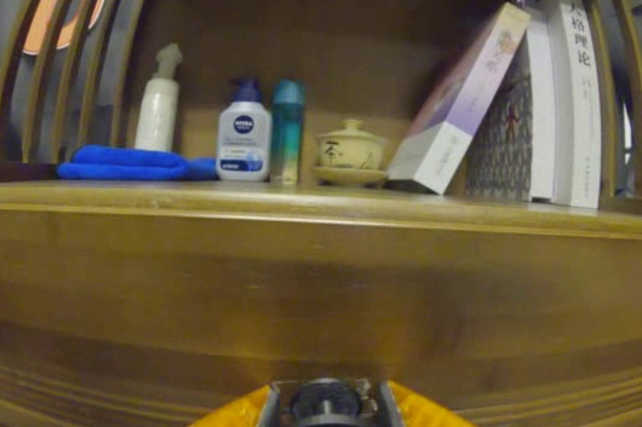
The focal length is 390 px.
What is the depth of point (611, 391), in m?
0.154
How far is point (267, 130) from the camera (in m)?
0.432
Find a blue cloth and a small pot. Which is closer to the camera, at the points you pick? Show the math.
Blue cloth: at (101, 162), depth ≈ 32.2 cm
Small pot: at (353, 148), depth ≈ 39.7 cm
Depths: 32.2 < 39.7
Closer to the camera: blue cloth
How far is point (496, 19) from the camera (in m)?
0.292
